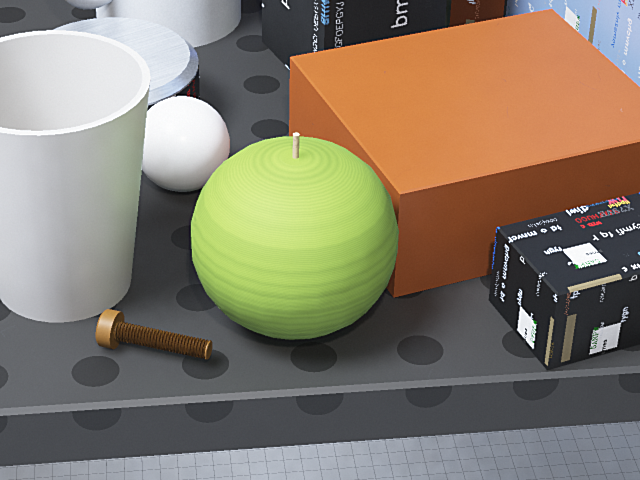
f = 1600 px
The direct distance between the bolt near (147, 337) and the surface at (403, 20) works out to 24 centimetres.
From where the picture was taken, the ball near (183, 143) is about 70 centimetres away.
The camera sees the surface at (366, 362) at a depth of 63 centimetres.
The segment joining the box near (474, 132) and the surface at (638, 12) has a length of 10 centimetres.
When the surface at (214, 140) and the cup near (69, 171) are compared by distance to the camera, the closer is the cup near (69, 171).
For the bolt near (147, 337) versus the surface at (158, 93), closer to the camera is the bolt near (147, 337).
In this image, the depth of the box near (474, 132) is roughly 67 centimetres.
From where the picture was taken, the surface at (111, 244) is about 63 centimetres away.
